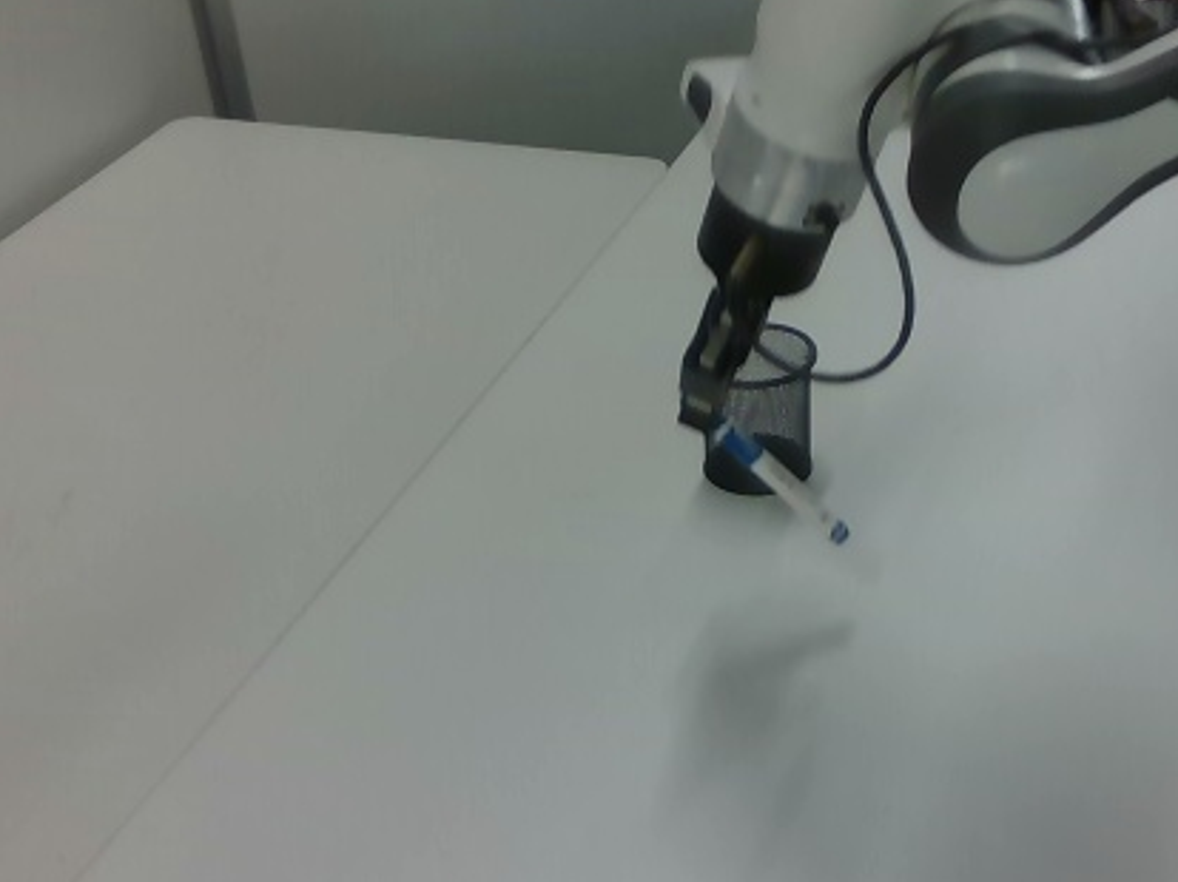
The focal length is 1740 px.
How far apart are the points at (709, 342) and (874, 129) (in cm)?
15.6
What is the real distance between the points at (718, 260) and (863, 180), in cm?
9.5
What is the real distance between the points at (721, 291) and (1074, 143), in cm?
24.5
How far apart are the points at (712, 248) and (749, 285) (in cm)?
3.0
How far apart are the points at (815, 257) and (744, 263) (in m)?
0.04
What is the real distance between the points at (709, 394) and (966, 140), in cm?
26.1
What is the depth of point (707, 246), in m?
0.98
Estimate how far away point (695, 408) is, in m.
1.07
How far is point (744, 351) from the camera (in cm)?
103.1
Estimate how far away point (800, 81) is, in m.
0.88
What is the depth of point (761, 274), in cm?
97.3
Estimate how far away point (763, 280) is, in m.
0.97
